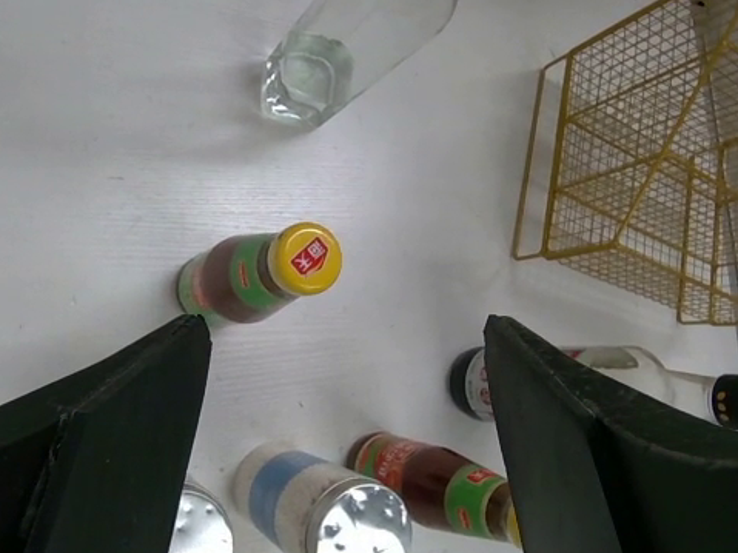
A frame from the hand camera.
the spot at column 365, row 262 camera distance = 0.50 metres
the spot at column 674, row 134/the spot at column 646, row 476 farther from lens = the spot at column 674, row 134
camera range to the spot at column 715, row 56 = 0.44 metres
the spot at column 174, row 210 depth from viewpoint = 0.43 metres
the spot at column 421, row 207 camera distance = 0.53 metres
the spot at column 569, row 476 camera distance = 0.09 metres
